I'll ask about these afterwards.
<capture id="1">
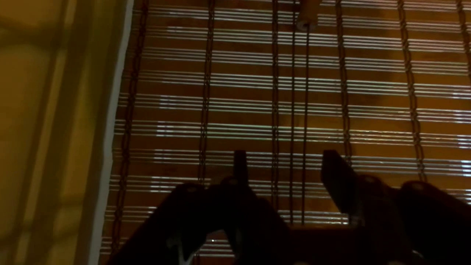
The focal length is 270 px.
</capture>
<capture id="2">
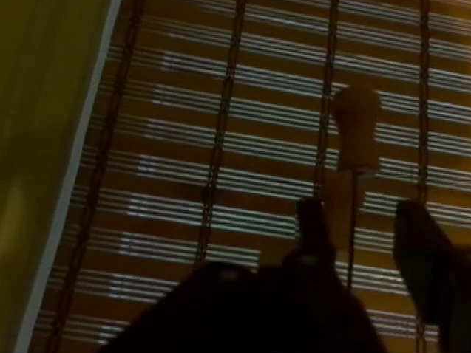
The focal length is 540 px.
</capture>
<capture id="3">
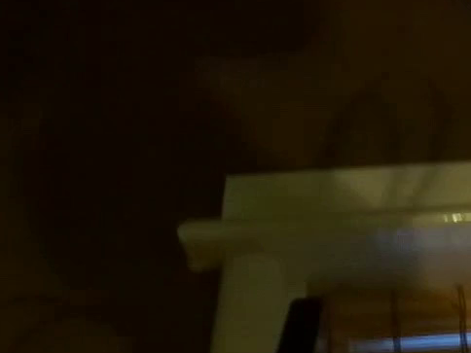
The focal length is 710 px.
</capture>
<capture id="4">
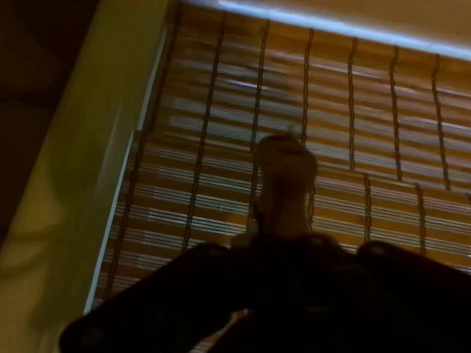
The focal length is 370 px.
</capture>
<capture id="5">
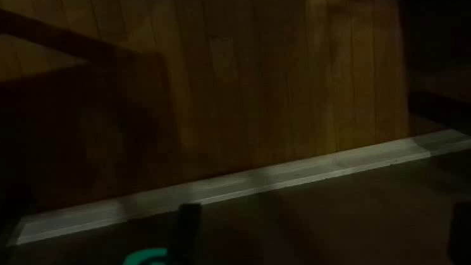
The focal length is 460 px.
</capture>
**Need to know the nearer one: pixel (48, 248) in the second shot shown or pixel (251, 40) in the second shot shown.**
pixel (48, 248) in the second shot shown

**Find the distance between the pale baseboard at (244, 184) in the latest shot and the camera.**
101 cm

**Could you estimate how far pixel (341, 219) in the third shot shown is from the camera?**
49 cm

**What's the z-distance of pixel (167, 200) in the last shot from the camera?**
98 cm

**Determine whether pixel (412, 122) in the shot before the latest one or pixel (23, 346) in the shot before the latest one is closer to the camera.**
pixel (23, 346) in the shot before the latest one

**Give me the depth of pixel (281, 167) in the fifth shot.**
102 cm

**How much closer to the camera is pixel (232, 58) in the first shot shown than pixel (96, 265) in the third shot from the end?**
36 cm

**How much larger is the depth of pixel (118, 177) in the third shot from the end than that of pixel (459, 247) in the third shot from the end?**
13 cm

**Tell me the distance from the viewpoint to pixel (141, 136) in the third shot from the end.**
64 cm

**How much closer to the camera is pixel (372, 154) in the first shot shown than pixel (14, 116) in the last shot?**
71 cm

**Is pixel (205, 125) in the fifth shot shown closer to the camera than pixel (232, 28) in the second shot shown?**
no

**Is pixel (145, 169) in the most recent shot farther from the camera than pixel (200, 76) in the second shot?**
yes

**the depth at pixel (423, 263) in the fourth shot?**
12 cm

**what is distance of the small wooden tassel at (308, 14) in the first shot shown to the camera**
21 cm

